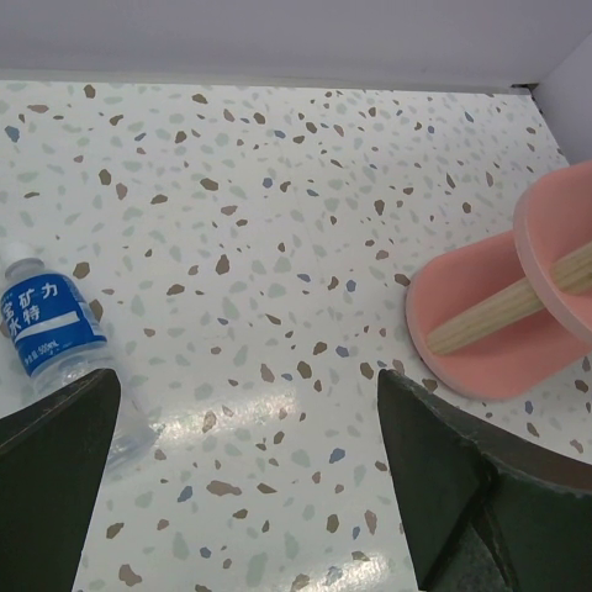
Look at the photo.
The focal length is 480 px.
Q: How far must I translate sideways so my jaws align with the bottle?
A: 0.157 m to the left
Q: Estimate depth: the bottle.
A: 0.370 m
